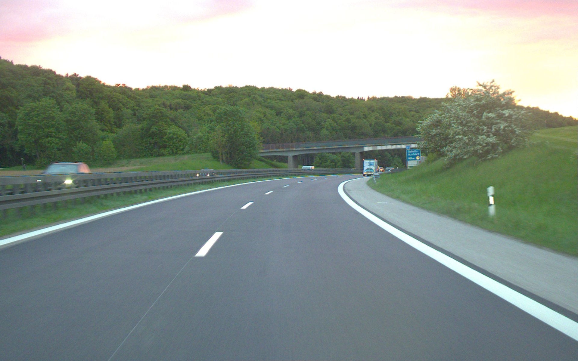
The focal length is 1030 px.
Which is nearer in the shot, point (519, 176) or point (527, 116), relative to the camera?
point (519, 176)

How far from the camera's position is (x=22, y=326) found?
9474mm

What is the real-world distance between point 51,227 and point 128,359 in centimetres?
1564

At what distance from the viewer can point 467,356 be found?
8121 millimetres

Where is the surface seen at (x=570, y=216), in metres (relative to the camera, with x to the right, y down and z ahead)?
(6.20, 0.87, 22.56)

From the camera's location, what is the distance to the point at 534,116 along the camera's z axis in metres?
55.8

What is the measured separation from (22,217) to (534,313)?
15.9m

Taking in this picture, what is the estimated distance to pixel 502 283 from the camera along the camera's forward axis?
13053mm

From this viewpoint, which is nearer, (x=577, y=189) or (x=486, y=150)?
(x=577, y=189)

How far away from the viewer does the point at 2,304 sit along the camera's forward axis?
10.9m

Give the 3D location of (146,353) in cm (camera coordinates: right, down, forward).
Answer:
(-113, 141, 829)

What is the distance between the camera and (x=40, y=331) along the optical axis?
9265 millimetres

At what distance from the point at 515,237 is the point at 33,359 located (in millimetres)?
14266

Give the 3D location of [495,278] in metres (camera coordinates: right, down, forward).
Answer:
(2.73, 1.33, 13.54)

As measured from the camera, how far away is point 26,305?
36.2 ft

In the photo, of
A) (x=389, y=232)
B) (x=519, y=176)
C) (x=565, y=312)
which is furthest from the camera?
(x=519, y=176)

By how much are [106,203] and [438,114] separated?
127ft

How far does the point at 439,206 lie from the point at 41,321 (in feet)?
81.6

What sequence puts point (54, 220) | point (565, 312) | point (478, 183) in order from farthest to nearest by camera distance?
point (478, 183) → point (54, 220) → point (565, 312)

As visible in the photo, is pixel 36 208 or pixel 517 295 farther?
pixel 36 208

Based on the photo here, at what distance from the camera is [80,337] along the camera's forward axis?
350 inches

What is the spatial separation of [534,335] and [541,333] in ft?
0.86

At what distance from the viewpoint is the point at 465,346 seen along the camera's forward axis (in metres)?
8.58
